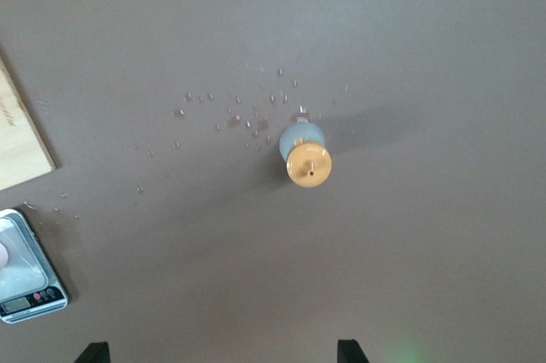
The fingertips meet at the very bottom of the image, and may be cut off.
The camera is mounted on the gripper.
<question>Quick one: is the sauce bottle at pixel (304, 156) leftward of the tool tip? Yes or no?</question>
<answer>No</answer>
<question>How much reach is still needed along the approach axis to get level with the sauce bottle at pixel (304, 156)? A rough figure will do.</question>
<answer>29 cm</answer>
